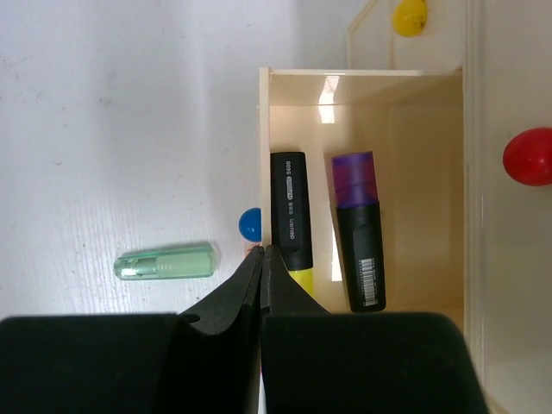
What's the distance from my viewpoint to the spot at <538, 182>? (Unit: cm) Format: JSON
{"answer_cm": 11.1}
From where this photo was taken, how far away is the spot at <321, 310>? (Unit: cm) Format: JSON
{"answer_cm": 7.9}
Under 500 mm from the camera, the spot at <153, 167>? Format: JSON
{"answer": true}
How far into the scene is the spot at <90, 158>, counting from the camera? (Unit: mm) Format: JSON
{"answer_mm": 283}
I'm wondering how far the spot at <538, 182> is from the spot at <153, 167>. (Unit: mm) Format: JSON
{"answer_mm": 263}
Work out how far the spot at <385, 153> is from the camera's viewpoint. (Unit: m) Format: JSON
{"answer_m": 0.225}
